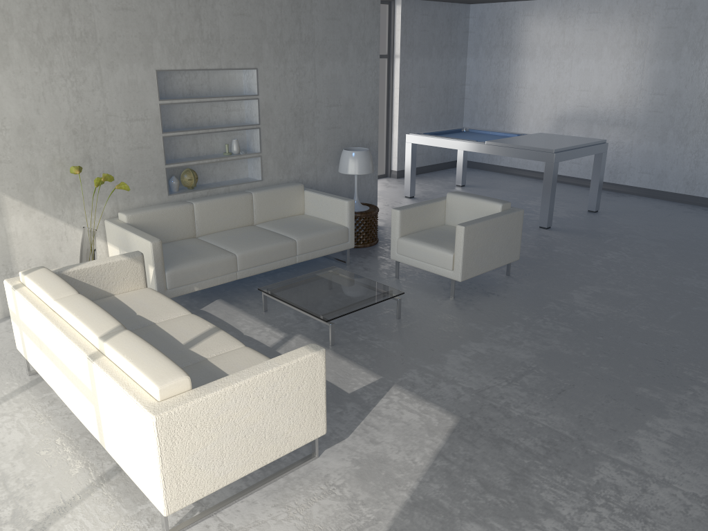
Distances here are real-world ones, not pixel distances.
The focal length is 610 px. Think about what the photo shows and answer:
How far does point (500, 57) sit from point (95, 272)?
742 centimetres

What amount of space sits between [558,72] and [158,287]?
265 inches

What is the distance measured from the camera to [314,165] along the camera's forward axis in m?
6.01

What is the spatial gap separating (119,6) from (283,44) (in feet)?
4.83

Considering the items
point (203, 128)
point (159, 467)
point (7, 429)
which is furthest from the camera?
point (203, 128)

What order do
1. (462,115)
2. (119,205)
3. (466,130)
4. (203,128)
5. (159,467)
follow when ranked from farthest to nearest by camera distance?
1. (462,115)
2. (466,130)
3. (203,128)
4. (119,205)
5. (159,467)

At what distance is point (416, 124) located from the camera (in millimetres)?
9267

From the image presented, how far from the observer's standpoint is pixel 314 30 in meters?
5.62

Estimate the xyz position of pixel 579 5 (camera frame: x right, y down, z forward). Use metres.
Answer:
(3.01, -3.48, 8.21)

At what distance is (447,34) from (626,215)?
13.0ft

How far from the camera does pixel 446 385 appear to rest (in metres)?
3.52

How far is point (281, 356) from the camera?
2.60m

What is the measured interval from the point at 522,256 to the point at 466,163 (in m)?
3.18

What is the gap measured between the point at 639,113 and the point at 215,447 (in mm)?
7489

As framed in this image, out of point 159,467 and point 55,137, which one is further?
point 55,137

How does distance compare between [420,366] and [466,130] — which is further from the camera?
[466,130]

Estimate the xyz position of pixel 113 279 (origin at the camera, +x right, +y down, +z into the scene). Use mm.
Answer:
(-1497, 88, 3809)

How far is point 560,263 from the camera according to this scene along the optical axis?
5.55 meters

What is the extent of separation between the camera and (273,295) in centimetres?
431

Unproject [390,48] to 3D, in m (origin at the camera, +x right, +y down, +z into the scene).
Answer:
(0.53, -3.09, 8.74)

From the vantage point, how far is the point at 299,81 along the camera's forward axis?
5.64 m

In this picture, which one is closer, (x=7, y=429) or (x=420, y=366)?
(x=7, y=429)

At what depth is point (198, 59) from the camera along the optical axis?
4.92 meters
